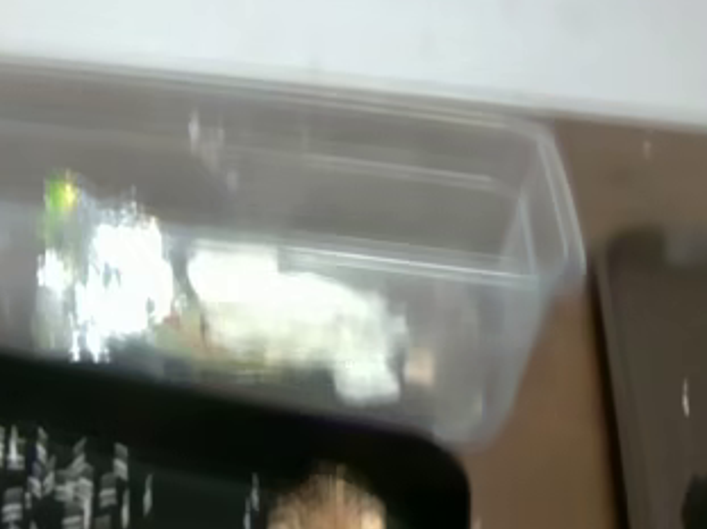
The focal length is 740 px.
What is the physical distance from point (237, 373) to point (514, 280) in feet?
0.421

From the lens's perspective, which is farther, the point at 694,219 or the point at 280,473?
the point at 694,219

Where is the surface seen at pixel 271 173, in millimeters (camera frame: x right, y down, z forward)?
(-42, -47, 377)

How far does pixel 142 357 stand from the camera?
31.8 centimetres

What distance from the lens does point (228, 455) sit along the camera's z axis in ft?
0.943

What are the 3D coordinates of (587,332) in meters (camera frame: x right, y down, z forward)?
(0.120, 0.035, 0.382)

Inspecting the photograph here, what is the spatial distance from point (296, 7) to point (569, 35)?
8.38 inches

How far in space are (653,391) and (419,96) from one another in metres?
0.335

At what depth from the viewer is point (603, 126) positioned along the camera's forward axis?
59.0 centimetres

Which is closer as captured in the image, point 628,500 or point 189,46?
point 628,500

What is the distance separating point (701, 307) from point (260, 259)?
0.263 metres

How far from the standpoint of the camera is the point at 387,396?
302 millimetres

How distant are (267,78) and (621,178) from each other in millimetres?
290

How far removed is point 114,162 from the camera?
1.257 ft

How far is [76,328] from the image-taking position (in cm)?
30.8

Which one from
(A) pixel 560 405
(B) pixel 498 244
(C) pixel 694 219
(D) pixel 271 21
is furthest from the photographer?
(D) pixel 271 21

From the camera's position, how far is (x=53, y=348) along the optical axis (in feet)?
1.031

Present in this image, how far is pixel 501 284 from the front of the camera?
0.828ft

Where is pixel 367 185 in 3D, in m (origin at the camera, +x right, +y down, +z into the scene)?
(0.007, -0.040, 0.374)

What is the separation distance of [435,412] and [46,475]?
155 mm

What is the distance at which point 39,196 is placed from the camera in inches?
15.65

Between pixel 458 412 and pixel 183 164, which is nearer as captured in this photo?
pixel 458 412

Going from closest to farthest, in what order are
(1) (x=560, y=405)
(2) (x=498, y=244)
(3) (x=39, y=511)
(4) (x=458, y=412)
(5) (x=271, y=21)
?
(3) (x=39, y=511) → (4) (x=458, y=412) → (1) (x=560, y=405) → (2) (x=498, y=244) → (5) (x=271, y=21)
